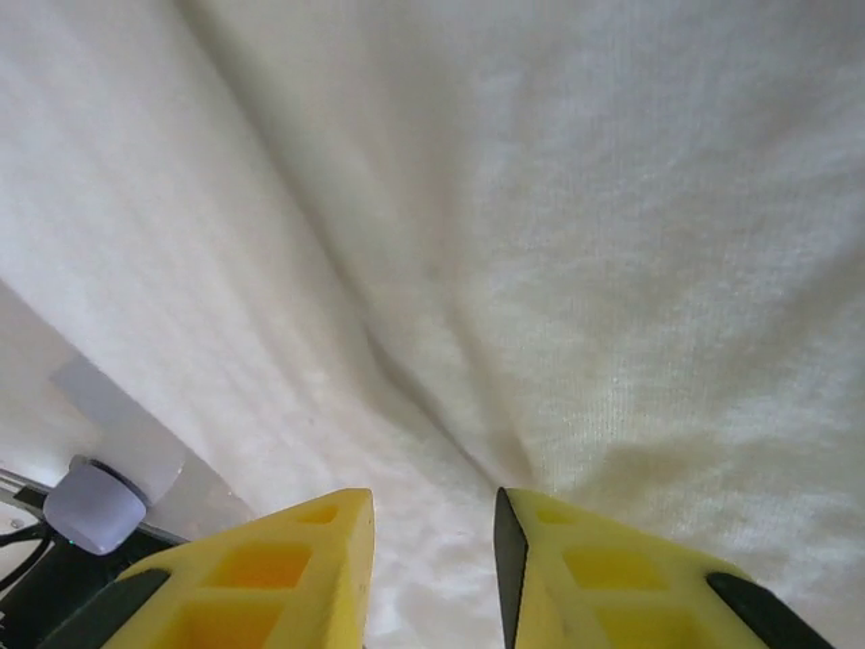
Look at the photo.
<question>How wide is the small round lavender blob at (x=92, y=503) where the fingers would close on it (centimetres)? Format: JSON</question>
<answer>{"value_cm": 4.0}</answer>
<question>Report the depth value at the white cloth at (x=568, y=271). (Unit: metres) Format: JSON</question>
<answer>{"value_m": 0.068}</answer>
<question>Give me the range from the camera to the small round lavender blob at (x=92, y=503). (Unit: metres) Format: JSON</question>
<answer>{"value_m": 0.243}</answer>
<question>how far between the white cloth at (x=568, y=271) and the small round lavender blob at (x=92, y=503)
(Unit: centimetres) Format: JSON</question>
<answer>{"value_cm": 26.2}</answer>
